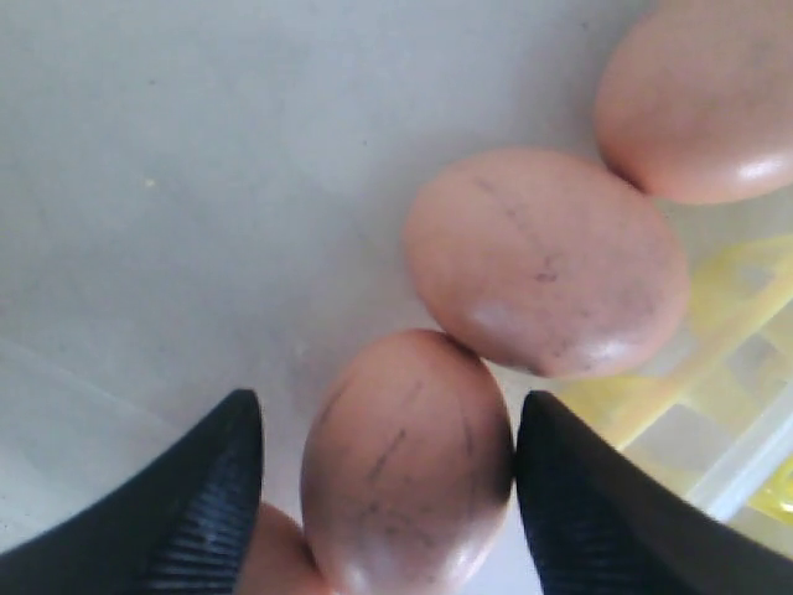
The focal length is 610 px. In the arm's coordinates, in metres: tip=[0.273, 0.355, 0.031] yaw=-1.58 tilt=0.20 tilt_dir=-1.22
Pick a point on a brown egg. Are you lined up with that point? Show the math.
Brown egg: pixel (409, 455)
Going straight down, the gripper lands at: (391, 433)
Offset right in the image: about 0.000 m
Offset up in the image: about 0.005 m (measured in the arm's xy plane; from this camera angle, the point appears below the landing spot)
Image right, in the arm's axes = (cos(yaw), sin(yaw)) = (cos(-1.58), sin(-1.58)) = (-0.009, -1.000)
Image up, in the arm's axes = (-sin(yaw), cos(yaw)) = (1.000, -0.009)
Move = offset right * image right + offset up * image up = 0.000 * (-0.009, -1.000) + 0.005 * (1.000, -0.009) = (0.005, 0.000) m
Target = tip + move = (0.273, 0.355) + (0.005, 0.000) = (0.278, 0.355) m
Length of the move = sqrt(0.005^2 + 0.000^2) = 0.005 m
Lined up (within 0.02 m)? 0.005 < 0.02, so yes
